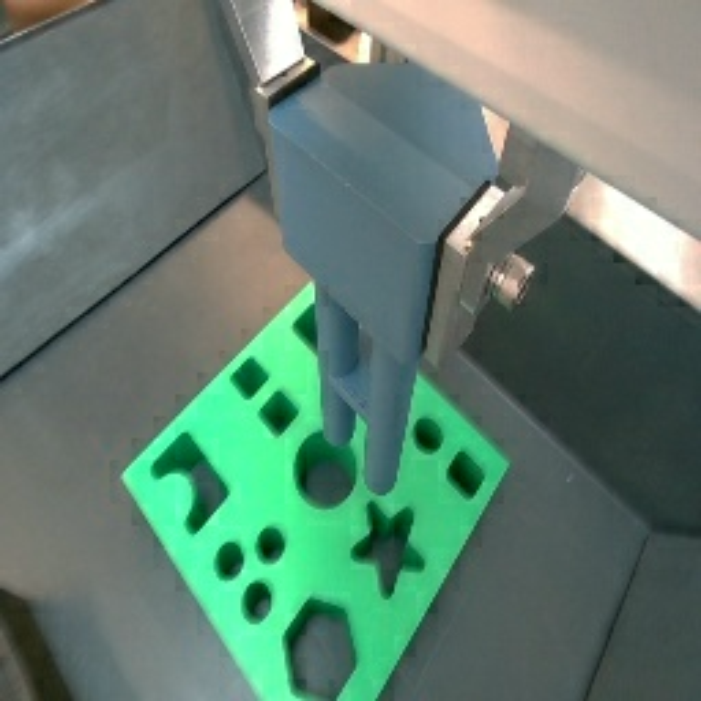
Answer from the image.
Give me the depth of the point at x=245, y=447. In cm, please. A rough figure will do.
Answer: 35cm or so.
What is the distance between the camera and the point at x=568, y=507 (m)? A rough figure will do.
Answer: Approximately 0.39m.
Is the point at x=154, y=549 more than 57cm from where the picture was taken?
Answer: No
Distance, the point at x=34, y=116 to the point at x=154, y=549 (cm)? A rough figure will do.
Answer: About 35cm apart.
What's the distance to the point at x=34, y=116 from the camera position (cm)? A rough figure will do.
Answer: Maybe 43cm.
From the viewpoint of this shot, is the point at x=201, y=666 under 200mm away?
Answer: No
